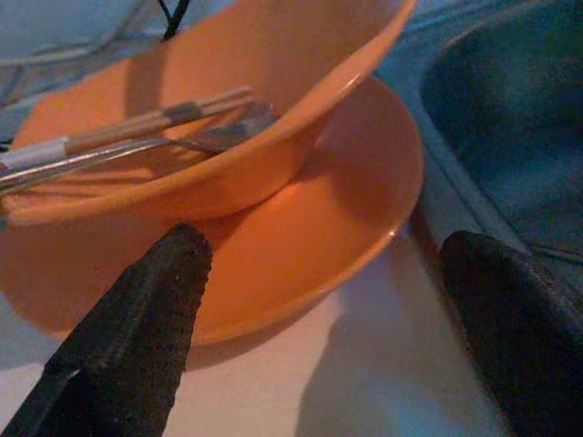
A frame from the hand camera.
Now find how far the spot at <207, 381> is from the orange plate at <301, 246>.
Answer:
5.7 cm
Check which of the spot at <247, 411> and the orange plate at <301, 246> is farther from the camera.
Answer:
the orange plate at <301, 246>
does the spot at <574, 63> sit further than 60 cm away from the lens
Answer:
no
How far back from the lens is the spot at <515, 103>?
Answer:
27.8 cm
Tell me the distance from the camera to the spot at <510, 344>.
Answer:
7.1 cm
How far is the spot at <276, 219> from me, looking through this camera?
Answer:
15.9 cm
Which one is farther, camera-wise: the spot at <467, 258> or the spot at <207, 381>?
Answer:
the spot at <207, 381>
